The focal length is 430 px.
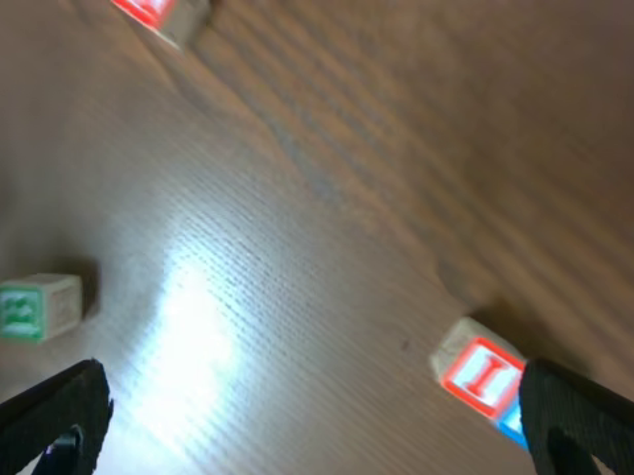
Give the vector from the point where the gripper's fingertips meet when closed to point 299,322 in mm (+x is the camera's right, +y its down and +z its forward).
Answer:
(-8, 12, 139)

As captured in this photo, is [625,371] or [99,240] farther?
[99,240]

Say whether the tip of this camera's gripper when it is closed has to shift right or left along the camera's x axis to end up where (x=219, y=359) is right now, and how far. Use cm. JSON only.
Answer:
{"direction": "left", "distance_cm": 5.3}

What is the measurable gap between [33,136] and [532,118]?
27.0 centimetres

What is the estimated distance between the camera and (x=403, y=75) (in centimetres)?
21.2

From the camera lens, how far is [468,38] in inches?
8.10

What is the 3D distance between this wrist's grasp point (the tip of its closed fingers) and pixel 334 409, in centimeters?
15.5

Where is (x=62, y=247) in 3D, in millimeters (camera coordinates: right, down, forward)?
(-150, 6, 248)

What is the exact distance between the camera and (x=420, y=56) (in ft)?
0.688

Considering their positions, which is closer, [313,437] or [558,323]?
[558,323]

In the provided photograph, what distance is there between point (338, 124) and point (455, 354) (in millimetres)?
125

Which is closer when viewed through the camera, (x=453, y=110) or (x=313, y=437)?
(x=453, y=110)

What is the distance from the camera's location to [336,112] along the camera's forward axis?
21.8 cm

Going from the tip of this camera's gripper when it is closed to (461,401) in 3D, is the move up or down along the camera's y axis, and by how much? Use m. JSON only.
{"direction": "down", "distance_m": 0.052}

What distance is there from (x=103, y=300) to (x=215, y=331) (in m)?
0.071

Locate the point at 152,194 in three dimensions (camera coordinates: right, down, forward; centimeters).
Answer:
(-9.2, -2.4, 23.7)

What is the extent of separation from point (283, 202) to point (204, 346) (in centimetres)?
9.5

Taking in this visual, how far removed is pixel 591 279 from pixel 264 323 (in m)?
0.167

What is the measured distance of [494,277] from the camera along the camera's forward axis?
0.217 meters

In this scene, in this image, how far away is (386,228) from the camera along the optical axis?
0.727 feet

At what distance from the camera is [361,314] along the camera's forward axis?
229 millimetres

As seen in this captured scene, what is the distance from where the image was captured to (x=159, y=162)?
23.4 centimetres

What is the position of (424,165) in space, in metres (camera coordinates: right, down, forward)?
(0.054, -0.036, 0.215)

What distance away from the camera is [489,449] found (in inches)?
8.97

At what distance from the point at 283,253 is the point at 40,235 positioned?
0.485 ft
